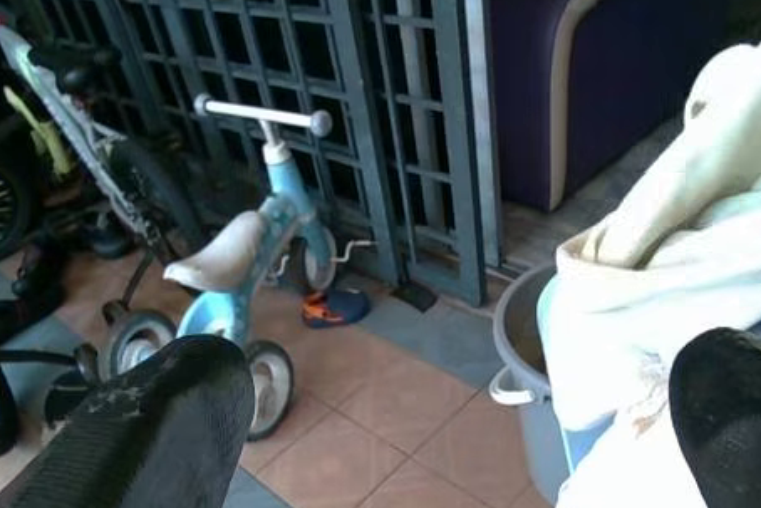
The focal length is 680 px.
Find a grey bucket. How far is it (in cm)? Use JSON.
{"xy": [520, 384], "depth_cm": 83.9}
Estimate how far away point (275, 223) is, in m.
1.248
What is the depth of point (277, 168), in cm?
124.4
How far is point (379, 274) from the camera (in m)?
1.380
